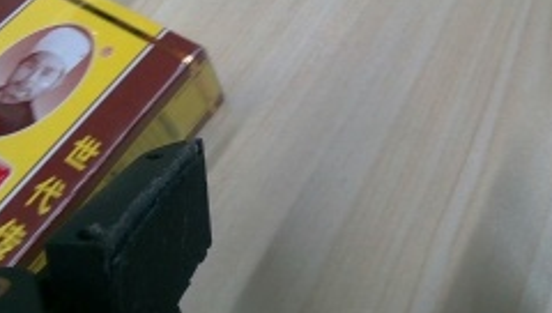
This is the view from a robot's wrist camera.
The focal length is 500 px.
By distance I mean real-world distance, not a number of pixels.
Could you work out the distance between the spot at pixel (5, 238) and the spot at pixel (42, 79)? Somewhere around 37 millimeters.
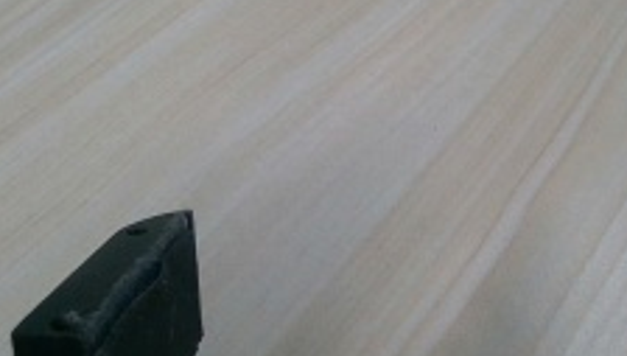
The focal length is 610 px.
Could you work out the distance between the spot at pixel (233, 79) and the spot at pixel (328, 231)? Somewhere around 52 millimeters.
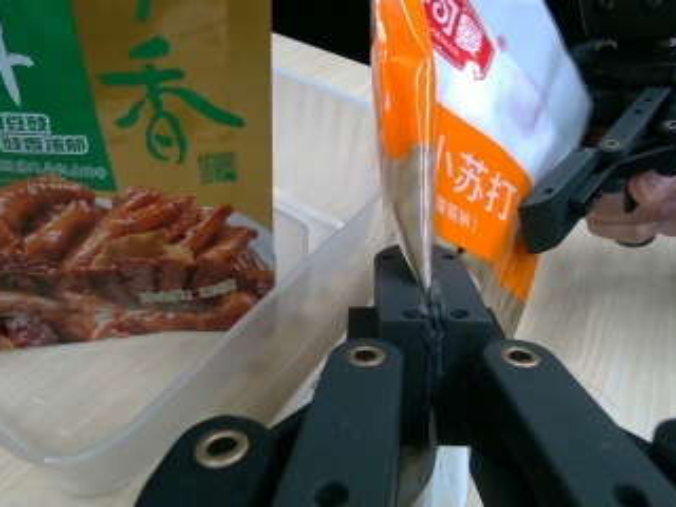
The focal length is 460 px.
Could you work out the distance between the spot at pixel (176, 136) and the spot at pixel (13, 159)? Somewhere around 56 millimeters.
